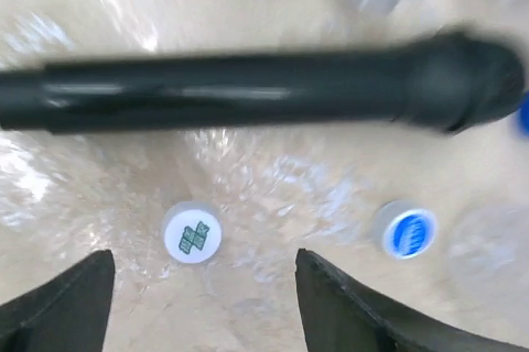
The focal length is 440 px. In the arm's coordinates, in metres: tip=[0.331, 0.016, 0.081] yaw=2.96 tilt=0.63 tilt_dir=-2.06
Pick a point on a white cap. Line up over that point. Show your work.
White cap: pixel (191, 223)
Spot straight below the gripper: (175, 207)
Error right in the image ≈ 0.006 m
Error up in the image ≈ -0.007 m
Image right, in the arm's axes = (cos(yaw), sin(yaw)) = (cos(2.96), sin(2.96)) = (-0.984, 0.181)
Image up, in the arm's axes = (-sin(yaw), cos(yaw)) = (-0.181, -0.984)
Move = error right × image right + error up × image up = 0.006 × (-0.984, 0.181) + (-0.007) × (-0.181, -0.984) = (-0.005, 0.008) m
Target = tip + move = (0.331, 0.016) + (-0.005, 0.008) = (0.326, 0.024) m
Length of the move = √((-0.005)² + 0.008²) = 0.009 m
Lined up before the move (within 0.02 m)? 0.009 < 0.02, so yes
